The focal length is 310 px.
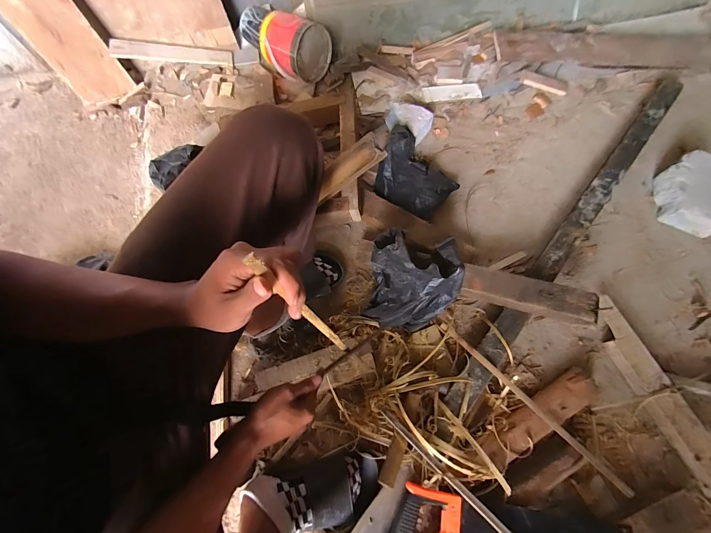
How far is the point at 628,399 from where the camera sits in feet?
2.125

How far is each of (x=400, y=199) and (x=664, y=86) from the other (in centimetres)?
86.9

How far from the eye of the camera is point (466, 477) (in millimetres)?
556

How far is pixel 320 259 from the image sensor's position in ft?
2.509

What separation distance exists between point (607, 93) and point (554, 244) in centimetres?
62.1

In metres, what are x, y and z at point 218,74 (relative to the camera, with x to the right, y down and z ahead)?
(-0.463, -0.647, 1.046)

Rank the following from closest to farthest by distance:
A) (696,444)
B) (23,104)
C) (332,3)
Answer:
(696,444) → (332,3) → (23,104)

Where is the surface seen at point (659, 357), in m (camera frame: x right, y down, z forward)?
(0.706, 0.211, 0.720)

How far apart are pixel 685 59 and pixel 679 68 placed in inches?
1.28

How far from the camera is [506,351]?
0.655 metres

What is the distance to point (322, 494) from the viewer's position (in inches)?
22.24

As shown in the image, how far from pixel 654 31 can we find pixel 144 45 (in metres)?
1.623

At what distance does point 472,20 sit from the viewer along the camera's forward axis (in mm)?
1016

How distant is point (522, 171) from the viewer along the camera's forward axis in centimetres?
88.4

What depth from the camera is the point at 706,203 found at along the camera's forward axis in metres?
0.739

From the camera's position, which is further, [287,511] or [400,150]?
[400,150]

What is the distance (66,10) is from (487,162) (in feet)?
4.064

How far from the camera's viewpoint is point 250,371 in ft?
2.347

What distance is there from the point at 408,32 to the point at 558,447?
1.230m

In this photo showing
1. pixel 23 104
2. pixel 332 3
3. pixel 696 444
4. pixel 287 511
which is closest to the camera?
pixel 287 511

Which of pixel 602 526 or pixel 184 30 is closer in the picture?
pixel 602 526

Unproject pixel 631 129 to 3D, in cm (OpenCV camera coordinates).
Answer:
(78.5, -39.1, 88.3)
